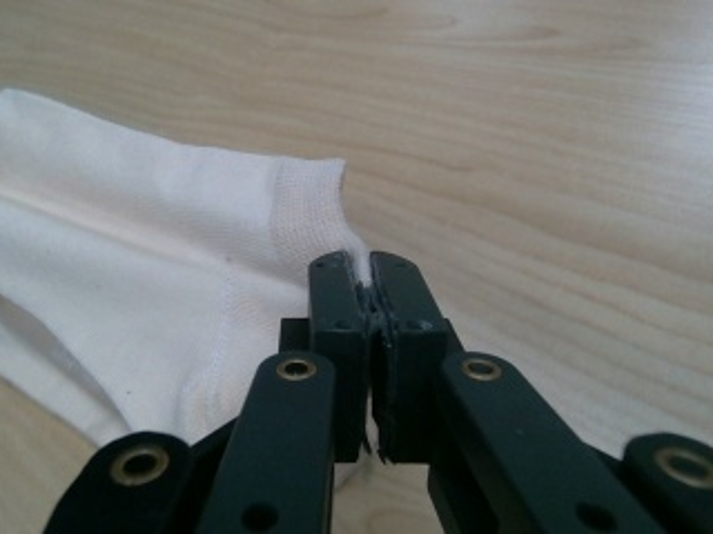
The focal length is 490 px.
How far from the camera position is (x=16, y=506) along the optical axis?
0.493 feet

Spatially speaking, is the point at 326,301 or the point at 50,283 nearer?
the point at 326,301

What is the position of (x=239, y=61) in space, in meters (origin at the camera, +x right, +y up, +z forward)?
(-0.067, 0.117, 0.270)

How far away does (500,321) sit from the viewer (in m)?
0.16

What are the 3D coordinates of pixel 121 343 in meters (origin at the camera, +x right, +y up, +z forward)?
(-0.063, -0.021, 0.126)

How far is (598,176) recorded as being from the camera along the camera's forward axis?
185 millimetres

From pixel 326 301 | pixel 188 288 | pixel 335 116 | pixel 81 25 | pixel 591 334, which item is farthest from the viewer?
pixel 81 25

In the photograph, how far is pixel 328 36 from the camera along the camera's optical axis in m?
0.27

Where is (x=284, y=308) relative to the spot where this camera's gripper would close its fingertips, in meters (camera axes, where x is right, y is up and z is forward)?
(-0.018, -0.004, 0.005)

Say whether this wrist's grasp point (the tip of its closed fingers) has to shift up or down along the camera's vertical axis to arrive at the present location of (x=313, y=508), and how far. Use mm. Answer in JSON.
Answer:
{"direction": "down", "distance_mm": 17}

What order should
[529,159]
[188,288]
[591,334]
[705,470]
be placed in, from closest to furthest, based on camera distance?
[705,470], [188,288], [591,334], [529,159]

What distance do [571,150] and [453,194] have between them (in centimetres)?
4.9

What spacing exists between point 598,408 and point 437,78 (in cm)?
16.0

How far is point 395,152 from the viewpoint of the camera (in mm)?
209

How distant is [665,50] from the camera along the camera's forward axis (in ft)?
0.70

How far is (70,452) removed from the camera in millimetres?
158

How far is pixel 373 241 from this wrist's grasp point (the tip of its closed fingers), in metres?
0.07

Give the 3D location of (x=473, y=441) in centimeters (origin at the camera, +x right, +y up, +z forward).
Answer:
(1.5, -2.2, 6.2)

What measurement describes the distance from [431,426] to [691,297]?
0.389 feet

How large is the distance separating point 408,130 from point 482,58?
5.6cm

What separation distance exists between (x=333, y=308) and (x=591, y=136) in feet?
0.52

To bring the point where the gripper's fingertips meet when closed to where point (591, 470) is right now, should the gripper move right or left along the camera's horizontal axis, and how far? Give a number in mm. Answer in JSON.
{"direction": "right", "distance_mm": 25}

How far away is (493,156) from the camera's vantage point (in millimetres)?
198

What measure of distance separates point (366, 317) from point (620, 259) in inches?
4.55

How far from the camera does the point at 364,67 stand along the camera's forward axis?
245 mm

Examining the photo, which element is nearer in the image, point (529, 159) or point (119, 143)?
point (119, 143)

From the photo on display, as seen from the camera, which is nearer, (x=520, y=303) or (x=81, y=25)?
(x=520, y=303)
